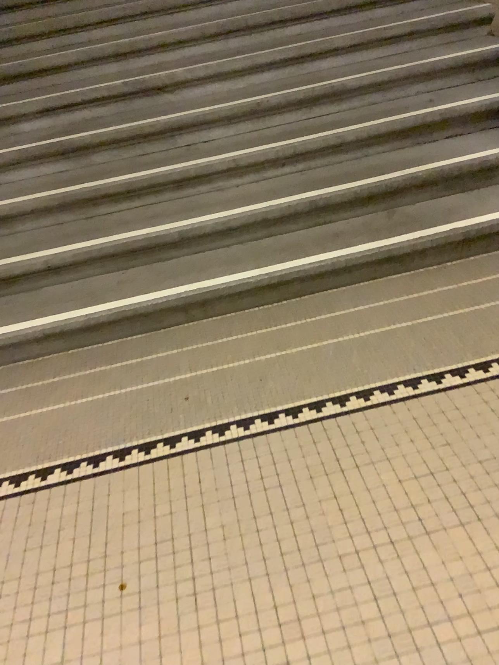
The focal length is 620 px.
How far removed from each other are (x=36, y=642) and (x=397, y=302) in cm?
168

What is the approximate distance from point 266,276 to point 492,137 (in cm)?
129

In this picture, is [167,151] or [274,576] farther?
[167,151]

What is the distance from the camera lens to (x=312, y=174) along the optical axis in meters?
2.87

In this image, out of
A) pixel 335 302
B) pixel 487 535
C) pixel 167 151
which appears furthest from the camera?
pixel 167 151

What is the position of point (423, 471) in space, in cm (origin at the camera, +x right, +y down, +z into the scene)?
(47, 38, 168)

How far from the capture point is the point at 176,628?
55.9 inches

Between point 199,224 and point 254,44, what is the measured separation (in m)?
1.37

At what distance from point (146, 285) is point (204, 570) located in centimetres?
135

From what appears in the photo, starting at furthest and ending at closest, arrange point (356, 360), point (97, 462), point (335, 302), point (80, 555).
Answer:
point (335, 302), point (356, 360), point (97, 462), point (80, 555)

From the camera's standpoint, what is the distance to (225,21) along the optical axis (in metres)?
3.55

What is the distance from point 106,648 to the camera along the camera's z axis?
1.40 meters

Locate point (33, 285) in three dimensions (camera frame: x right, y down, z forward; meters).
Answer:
(-0.94, -0.21, 2.69)

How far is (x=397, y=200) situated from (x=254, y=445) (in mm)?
1449

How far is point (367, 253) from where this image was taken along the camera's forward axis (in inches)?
101

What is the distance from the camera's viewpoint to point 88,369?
2416 mm

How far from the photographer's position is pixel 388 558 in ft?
4.83

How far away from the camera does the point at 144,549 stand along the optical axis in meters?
1.62

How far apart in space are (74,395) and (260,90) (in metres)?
1.91

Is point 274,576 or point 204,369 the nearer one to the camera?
point 274,576

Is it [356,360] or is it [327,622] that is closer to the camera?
[327,622]

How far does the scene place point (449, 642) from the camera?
4.20 ft

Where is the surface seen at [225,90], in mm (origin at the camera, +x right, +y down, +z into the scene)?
(-128, -1281, 3235)
